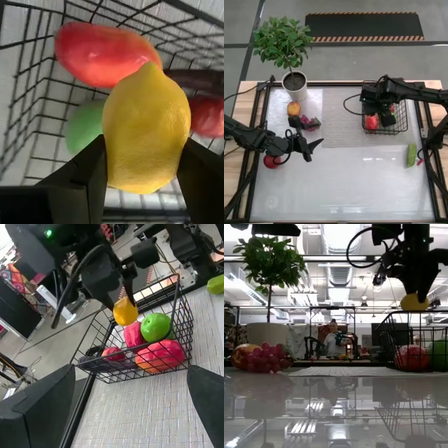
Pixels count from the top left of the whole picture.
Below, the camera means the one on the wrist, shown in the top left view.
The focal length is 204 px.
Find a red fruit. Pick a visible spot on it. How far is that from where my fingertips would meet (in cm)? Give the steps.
Where the fingertips would meet: pixel (146, 145), depth ~ 10.9 cm
Red fruit: pixel (100, 53), depth ~ 18.7 cm
Forward = object depth - fingertip depth = 18.7 - 10.9 = 7.8 cm
Right of the fingertips ~ -3.4 cm
Down from the fingertips ~ -7.2 cm
Distance = sqrt(forward**2 + right**2 + down**2) = sqrt(7.8**2 + (-3.4)**2 + (-7.2)**2) = 11.1 cm
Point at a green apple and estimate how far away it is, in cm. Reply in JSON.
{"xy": [85, 124], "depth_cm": 21.1}
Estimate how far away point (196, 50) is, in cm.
26.9
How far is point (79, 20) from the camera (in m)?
0.22
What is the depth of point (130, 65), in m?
0.20
